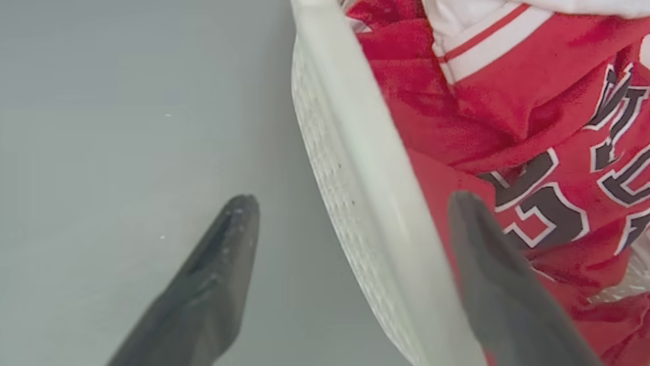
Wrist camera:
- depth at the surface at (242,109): 27.4 cm.
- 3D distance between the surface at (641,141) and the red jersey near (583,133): 3.6 cm.
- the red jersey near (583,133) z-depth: 23.4 cm.
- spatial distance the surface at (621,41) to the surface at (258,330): 24.4 cm.
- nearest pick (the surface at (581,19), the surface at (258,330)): The surface at (581,19).
